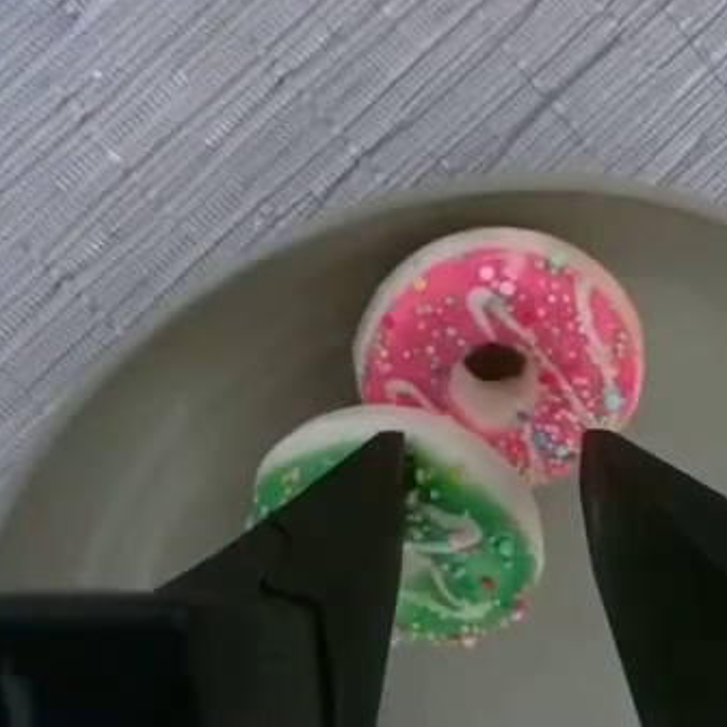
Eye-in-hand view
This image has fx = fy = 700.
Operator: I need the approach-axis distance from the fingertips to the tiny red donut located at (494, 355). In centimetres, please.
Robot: 1.3 cm
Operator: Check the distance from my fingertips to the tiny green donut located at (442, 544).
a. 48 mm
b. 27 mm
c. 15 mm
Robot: c.
